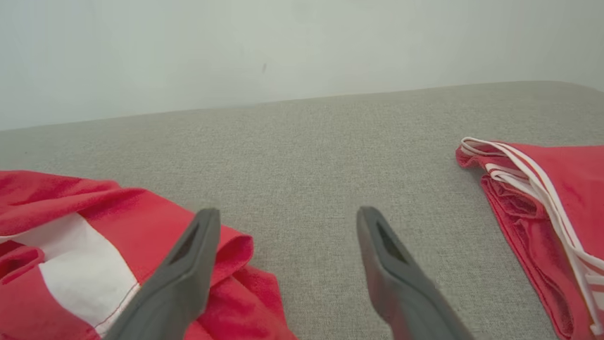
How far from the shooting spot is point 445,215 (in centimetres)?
24.0

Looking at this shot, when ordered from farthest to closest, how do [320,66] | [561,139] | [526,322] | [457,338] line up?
[320,66]
[561,139]
[526,322]
[457,338]

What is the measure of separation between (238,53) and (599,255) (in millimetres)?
520

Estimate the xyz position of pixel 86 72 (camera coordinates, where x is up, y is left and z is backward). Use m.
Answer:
(0.169, 0.376, -0.596)

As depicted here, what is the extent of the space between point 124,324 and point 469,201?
240 millimetres

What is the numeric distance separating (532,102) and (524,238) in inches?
9.05

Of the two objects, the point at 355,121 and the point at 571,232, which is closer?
the point at 571,232

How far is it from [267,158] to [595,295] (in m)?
0.25

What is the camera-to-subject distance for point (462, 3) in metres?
0.50

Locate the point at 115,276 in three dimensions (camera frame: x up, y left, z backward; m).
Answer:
(-0.054, 0.094, -0.170)

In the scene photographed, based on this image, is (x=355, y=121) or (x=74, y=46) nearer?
(x=355, y=121)

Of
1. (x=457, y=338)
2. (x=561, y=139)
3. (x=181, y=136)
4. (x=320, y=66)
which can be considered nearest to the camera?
(x=457, y=338)

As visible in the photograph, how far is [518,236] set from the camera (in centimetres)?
21.4

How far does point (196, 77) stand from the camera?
1.930ft

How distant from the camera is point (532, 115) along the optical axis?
0.35 m

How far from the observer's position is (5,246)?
0.21 meters

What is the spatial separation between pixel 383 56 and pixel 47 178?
0.47m

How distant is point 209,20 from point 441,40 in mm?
355

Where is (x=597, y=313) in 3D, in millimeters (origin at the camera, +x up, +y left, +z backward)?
(-69, -142, -161)

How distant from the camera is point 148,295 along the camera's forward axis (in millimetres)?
73

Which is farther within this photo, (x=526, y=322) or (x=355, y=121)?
(x=355, y=121)

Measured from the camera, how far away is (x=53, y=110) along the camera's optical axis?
0.64 meters

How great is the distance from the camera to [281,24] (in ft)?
1.75
